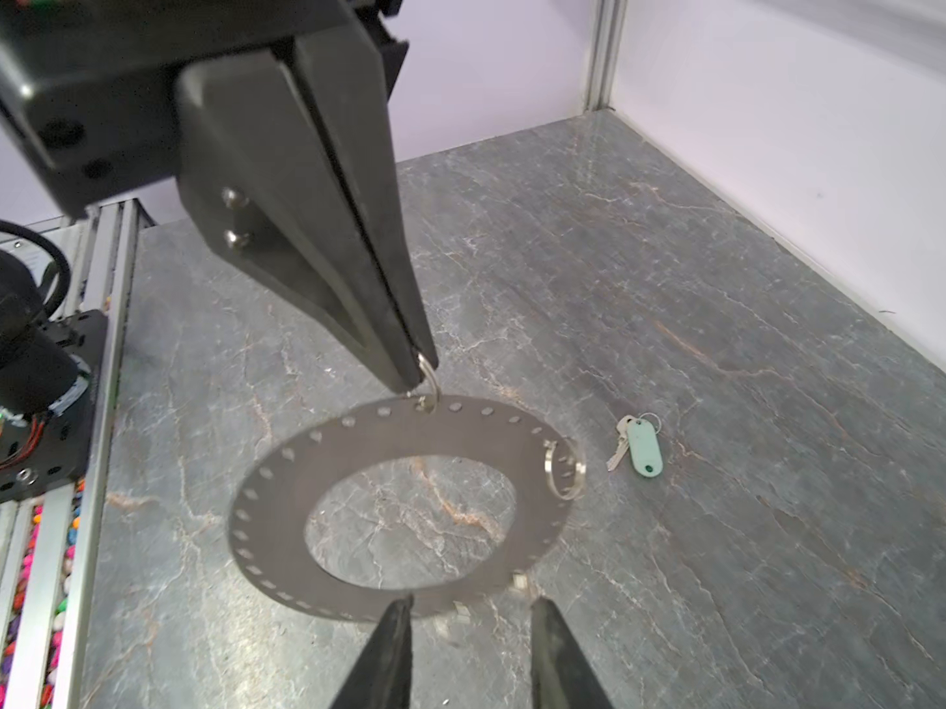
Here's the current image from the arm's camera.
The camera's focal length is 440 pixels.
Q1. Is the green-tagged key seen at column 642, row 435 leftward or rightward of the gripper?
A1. Right

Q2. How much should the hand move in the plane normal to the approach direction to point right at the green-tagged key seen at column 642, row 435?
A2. 0.142 m right, 0.109 m down

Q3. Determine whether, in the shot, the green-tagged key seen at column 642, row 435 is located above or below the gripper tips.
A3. Above

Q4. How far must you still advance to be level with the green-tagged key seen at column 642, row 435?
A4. 0.241 m

